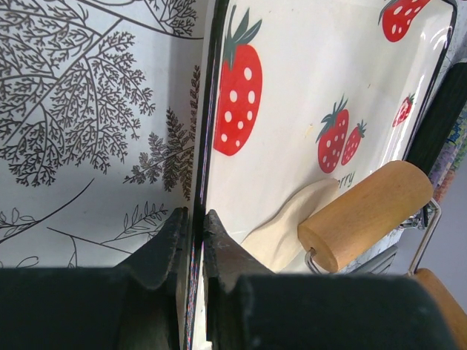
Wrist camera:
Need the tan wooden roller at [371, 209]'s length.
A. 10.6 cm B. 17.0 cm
A. 10.6 cm

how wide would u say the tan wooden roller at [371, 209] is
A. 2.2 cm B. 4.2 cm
B. 4.2 cm

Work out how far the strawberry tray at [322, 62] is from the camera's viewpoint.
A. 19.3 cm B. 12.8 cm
A. 19.3 cm

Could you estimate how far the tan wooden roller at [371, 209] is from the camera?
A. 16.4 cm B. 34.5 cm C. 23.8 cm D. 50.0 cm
C. 23.8 cm

